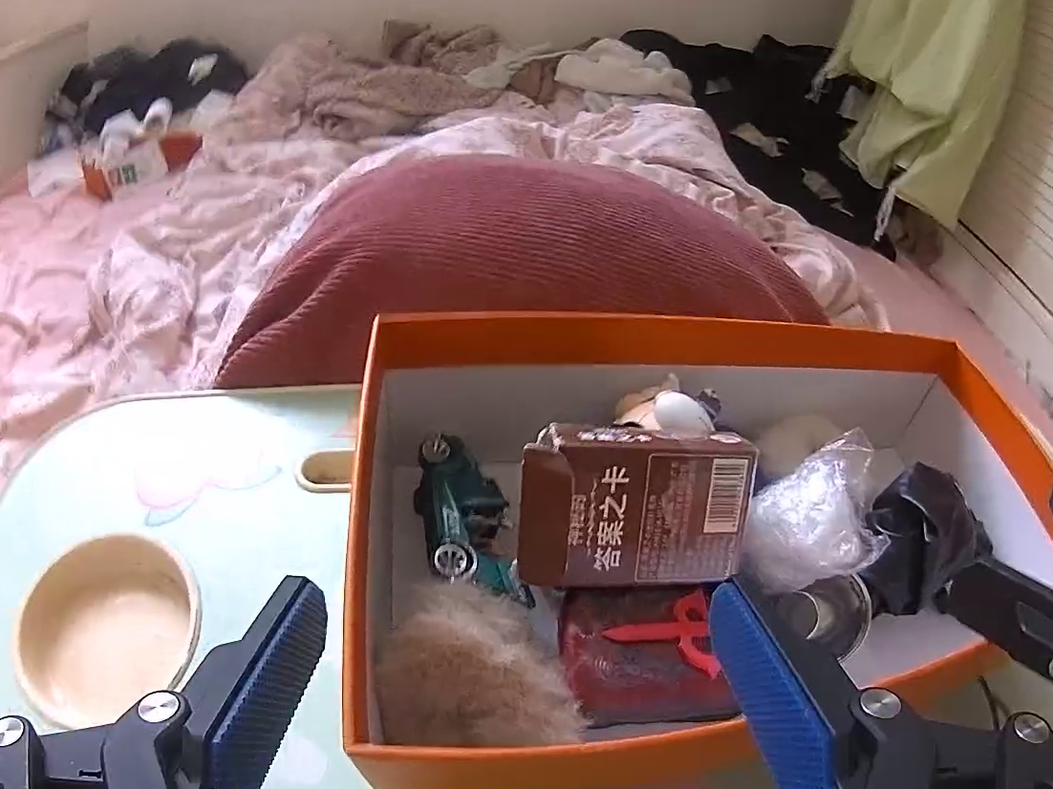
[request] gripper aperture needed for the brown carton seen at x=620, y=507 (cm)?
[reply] 4.2 cm
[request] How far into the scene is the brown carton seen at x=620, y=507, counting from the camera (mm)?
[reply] 148 mm
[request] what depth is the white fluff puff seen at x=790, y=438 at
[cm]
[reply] 20.5 cm
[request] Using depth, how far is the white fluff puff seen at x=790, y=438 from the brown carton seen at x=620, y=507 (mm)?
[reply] 98 mm
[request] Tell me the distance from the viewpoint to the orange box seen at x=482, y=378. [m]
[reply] 0.189 m
